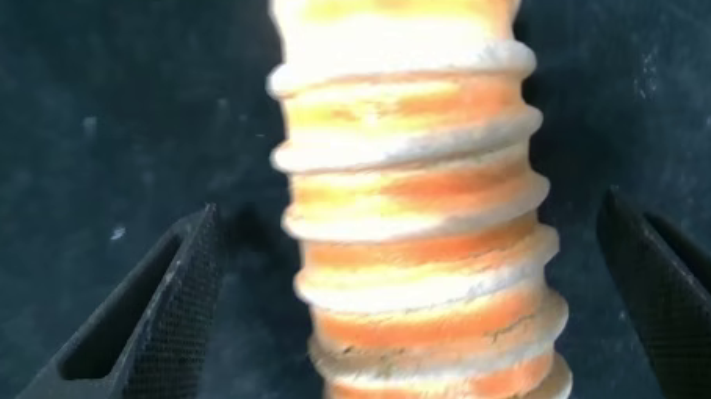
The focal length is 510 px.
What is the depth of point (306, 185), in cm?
10.6
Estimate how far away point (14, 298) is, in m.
0.13
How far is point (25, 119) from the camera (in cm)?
12.2
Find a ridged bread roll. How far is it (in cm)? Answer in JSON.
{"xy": [420, 233], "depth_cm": 10.3}
